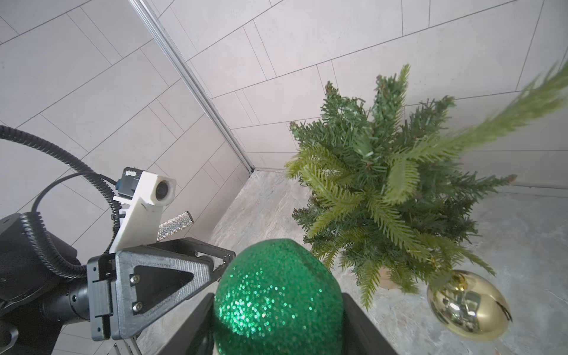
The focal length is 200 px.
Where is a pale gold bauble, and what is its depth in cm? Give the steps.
Position in the image: (468, 304)
Edges: (447, 328), (491, 284)
Size in pixels = √((491 − 447)² + (328 − 284)²) = 62 px
Real size ≈ 5.6 cm
Distance = focal length × real size / size in pixels = 200 × 5.6 / 62 = 18.1 cm
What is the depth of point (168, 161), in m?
0.714
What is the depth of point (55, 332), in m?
0.198
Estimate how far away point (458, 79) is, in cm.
36.2
